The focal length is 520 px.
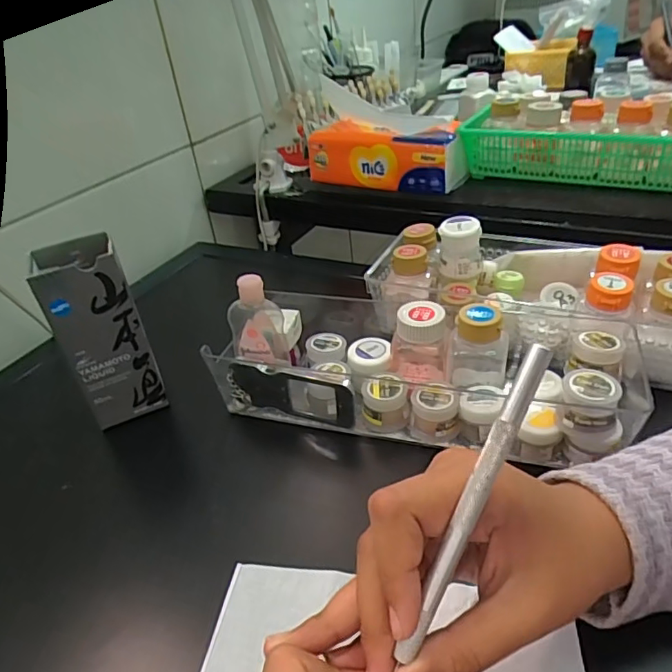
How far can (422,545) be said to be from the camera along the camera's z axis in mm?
175

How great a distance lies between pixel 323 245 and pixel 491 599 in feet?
2.343

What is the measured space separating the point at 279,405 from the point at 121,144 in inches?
21.41

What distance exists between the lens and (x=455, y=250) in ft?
1.453

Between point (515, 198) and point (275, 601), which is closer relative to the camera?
point (275, 601)

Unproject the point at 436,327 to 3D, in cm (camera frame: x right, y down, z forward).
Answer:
(7.0, -0.6, 36.7)

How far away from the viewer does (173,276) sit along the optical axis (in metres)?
0.604

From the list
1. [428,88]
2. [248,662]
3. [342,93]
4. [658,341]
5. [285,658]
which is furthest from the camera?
[428,88]

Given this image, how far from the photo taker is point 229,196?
0.700 m

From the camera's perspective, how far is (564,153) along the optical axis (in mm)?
531

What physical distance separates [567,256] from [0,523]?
0.580 meters

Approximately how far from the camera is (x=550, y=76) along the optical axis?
0.904 meters

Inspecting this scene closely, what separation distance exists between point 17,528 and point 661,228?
0.679 meters

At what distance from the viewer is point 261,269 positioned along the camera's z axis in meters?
0.626

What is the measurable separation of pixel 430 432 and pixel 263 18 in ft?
1.624

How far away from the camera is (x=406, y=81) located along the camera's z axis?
3.402ft

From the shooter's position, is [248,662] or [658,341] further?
[658,341]

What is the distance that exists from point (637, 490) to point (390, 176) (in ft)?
1.439

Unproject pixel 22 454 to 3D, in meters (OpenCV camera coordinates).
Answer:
(-0.304, 0.115, 0.509)

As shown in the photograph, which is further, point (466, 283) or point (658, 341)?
point (466, 283)

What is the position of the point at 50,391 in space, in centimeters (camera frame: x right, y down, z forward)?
(-27.6, 5.4, 50.7)

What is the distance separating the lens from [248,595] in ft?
0.959

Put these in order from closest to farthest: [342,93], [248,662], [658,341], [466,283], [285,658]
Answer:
1. [285,658]
2. [248,662]
3. [658,341]
4. [466,283]
5. [342,93]
